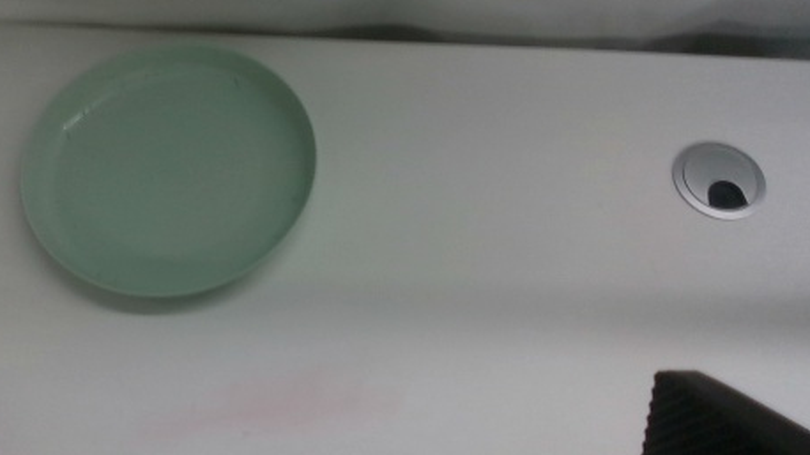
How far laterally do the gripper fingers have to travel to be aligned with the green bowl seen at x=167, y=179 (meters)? I need to move sideways to line up with the green bowl seen at x=167, y=179, and the move is 0.089 m to the left.
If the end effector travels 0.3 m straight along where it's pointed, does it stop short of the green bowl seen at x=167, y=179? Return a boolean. true
